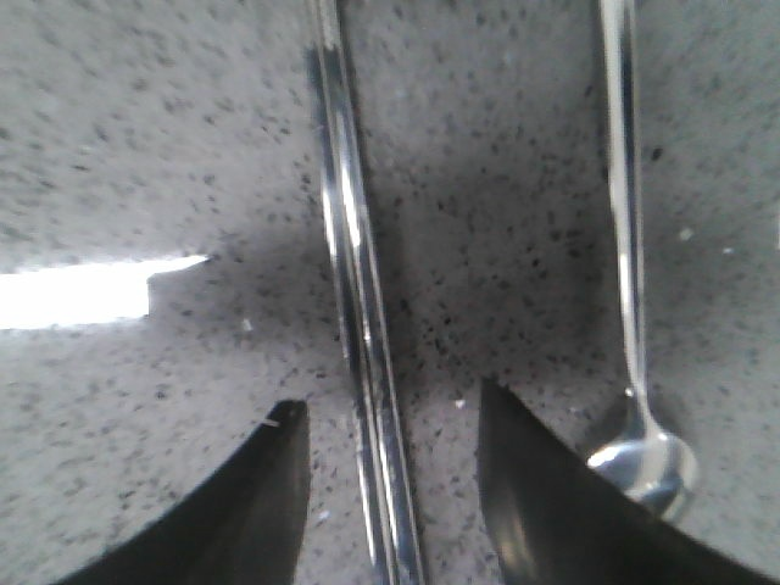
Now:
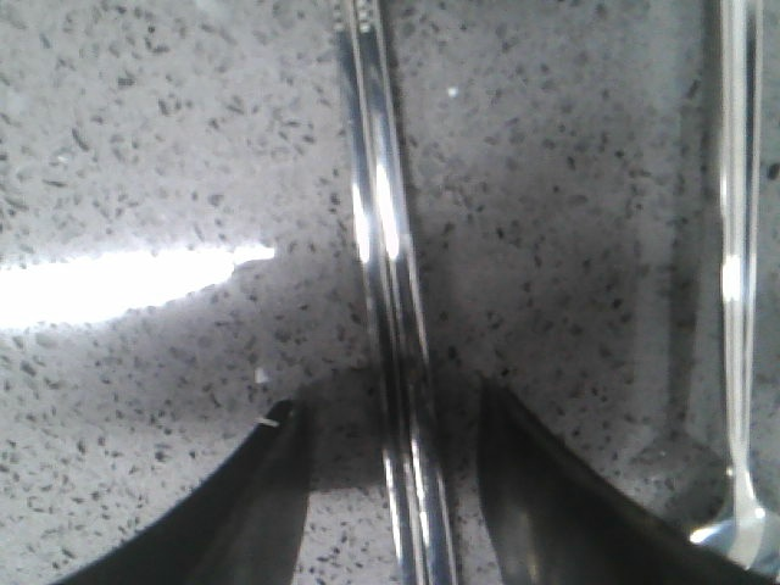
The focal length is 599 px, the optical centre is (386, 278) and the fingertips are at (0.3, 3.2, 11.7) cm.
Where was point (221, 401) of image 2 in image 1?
[212, 347]
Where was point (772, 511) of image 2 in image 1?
[674, 435]
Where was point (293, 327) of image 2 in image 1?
[272, 284]
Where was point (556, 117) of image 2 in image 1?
[481, 113]
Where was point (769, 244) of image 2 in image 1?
[657, 212]
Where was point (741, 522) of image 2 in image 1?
[645, 444]
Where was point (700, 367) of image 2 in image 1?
[607, 314]
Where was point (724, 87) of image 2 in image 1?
[612, 89]
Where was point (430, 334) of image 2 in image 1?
[385, 290]
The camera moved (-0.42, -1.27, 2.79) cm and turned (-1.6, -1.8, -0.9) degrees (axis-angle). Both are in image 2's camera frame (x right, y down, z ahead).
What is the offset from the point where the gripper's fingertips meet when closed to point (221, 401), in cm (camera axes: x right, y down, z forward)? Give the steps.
In image 1: (212, 347)
Lens distortion: small
With the camera's turn undone = (212, 347) rotated by (1.6, 1.8, 0.9) degrees = (232, 327)
Disparity in y = 327 - 401 = -74 px
Pixels from centre = 327 - 278 = 49 px
Depth = (focal length * move down - pixels from centre * move ahead) / disparity = (599 * (-1.27) - 49 * 2.79) / (-74) = (-760.73 - 136.71) / (-74) = -897.44 / (-74) = 12.1 cm
Right of the camera = (x - centre x) * depth / focal length = (221 - 386) * 12.1 / 599 = -3.3 cm
Down from the camera = (y - centre y) * depth / focal length = (401 - 278) * 12.1 / 599 = 2.5 cm
From the fingertips = (right, down, depth) - fingertips = (-3.3, 2.5, 12.1) - (0.3, 3.2, 11.7) = (-3.6, -0.7, 0.4) cm
Would closing now pinch that exact spot? maybe
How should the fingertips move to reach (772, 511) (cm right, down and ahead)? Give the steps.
In image 1: (674, 435)
Lens distortion: small
With the camera's turn undone = (674, 435) rotated by (1.6, 1.8, 0.9) degrees = (693, 424)
Disparity in y = 424 - 511 = -87 px
Pixels from centre = 424 - 278 = 146 px
Depth = (focal length * move down - pixels from centre * move ahead) / disparity = (599 * (-1.27) - 146 * 2.79) / (-87) = (-760.73 - 407.34) / (-87) = -1168.07 / (-87) = 13.4 cm
Right of the camera = (x - centre x) * depth / focal length = (772 - 386) * 13.4 / 599 = 8.6 cm
Down from the camera = (y - centre y) * depth / focal length = (511 - 278) * 13.4 / 599 = 5.2 cm
From the fingertips = (right, down, depth) - fingertips = (8.6, 5.2, 13.4) - (0.3, 3.2, 11.7) = (8.3, 2.0, 1.7) cm
Would closing now pinch that exact spot? no
